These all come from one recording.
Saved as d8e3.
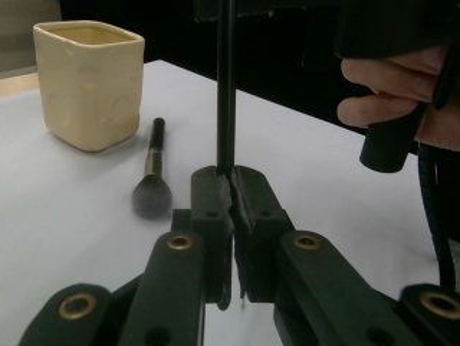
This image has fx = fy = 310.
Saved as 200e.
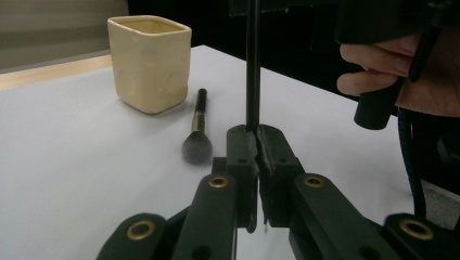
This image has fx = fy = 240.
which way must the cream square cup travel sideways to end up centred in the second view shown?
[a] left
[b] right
b
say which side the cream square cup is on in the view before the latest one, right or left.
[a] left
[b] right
a
